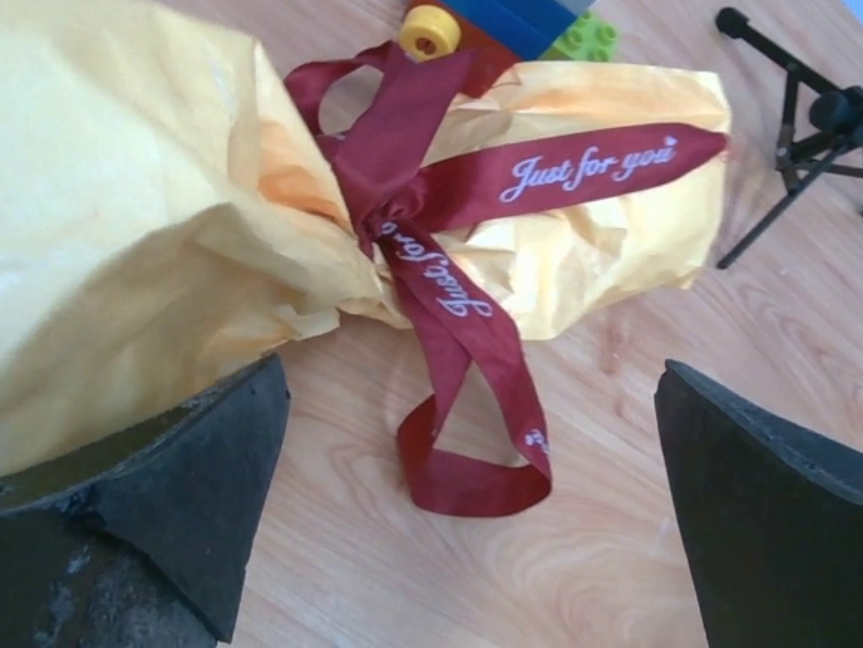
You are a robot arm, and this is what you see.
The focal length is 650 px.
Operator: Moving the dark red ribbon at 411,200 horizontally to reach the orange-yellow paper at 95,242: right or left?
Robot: left
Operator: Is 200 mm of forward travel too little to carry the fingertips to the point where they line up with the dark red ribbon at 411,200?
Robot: no
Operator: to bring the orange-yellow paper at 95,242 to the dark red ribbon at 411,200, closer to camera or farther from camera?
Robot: farther
